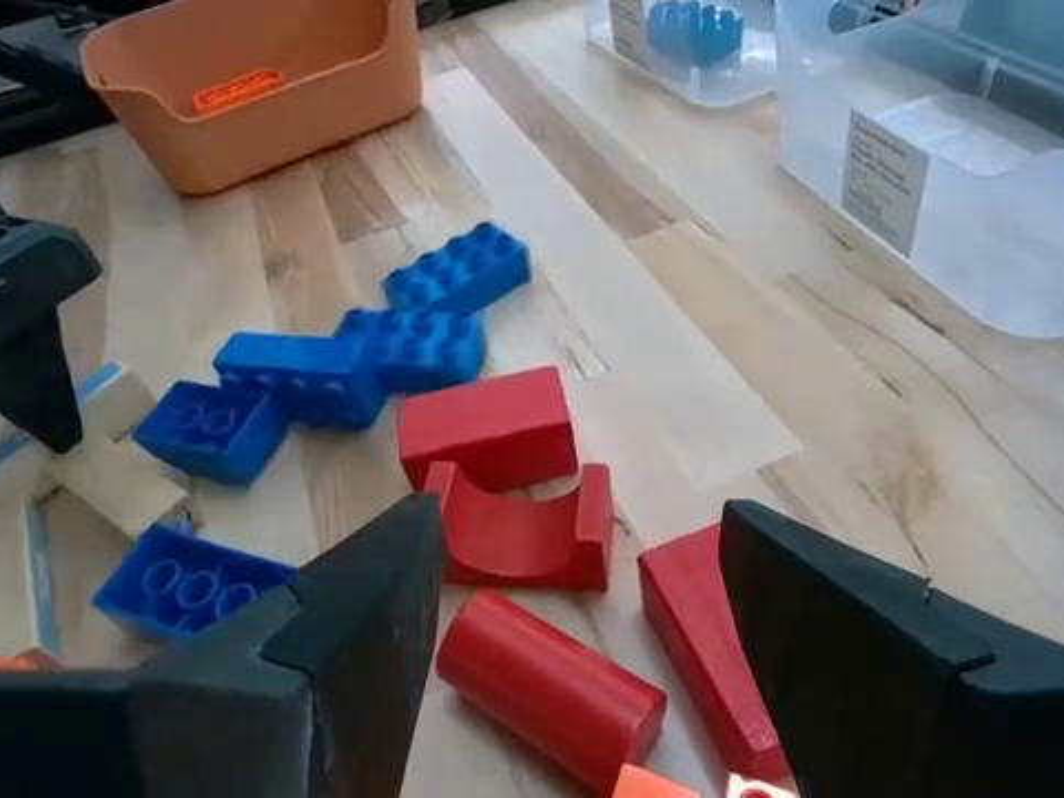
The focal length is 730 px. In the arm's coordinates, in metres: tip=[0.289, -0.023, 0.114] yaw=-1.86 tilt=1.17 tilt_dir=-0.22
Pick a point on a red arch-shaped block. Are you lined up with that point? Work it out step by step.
Red arch-shaped block: at (524, 544)
Going straight down, the gripper lands at: (641, 765)
Gap right in the image: about -0.031 m
Gap up in the image: about 0.075 m
Image right, in the arm's axes = (cos(yaw), sin(yaw)) = (cos(-1.86), sin(-1.86)) = (-0.285, -0.958)
Image up, in the arm's axes = (-sin(yaw), cos(yaw)) = (0.958, -0.285)
Move = gap right * image right + gap up * image up = -0.031 * (-0.285, -0.958) + 0.075 * (0.958, -0.285) = (0.081, 0.008) m
Target = tip + move = (0.289, -0.023) + (0.081, 0.008) = (0.370, -0.015) m
Length of the move = sqrt(0.081^2 + 0.008^2) = 0.081 m
Lined up (within 0.02 m)? 0.081 >= 0.02, so no
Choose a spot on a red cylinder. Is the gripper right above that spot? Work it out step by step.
Red cylinder: at (553, 690)
Going straight down, the gripper lands at: (641, 765)
Gap right in the image: about -0.020 m
Gap up in the image: about 0.018 m
Image right, in the arm's axes = (cos(yaw), sin(yaw)) = (cos(-1.86), sin(-1.86)) = (-0.285, -0.958)
Image up, in the arm's axes = (-sin(yaw), cos(yaw)) = (0.958, -0.285)
Move = gap right * image right + gap up * image up = -0.020 * (-0.285, -0.958) + 0.018 * (0.958, -0.285) = (0.023, 0.014) m
Target = tip + move = (0.289, -0.023) + (0.023, 0.014) = (0.312, -0.009) m
Length of the move = sqrt(0.023^2 + 0.014^2) = 0.027 m
Lined up (within 0.02 m)? 0.027 >= 0.02, so no
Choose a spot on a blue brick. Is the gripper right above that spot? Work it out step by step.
Blue brick: at (464, 275)
Going straight down, the gripper lands at: (641, 765)
Gap right in the image: about -0.056 m
Gap up in the image: about 0.216 m
Image right, in the arm's axes = (cos(yaw), sin(yaw)) = (cos(-1.86), sin(-1.86)) = (-0.285, -0.958)
Image up, in the arm's axes = (-sin(yaw), cos(yaw)) = (0.958, -0.285)
Move = gap right * image right + gap up * image up = -0.056 * (-0.285, -0.958) + 0.216 * (0.958, -0.285) = (0.223, -0.008) m
Target = tip + move = (0.289, -0.023) + (0.223, -0.008) = (0.512, -0.031) m
Length of the move = sqrt(0.223^2 + (-0.008)^2) = 0.223 m
Lined up (within 0.02 m)? 0.223 >= 0.02, so no
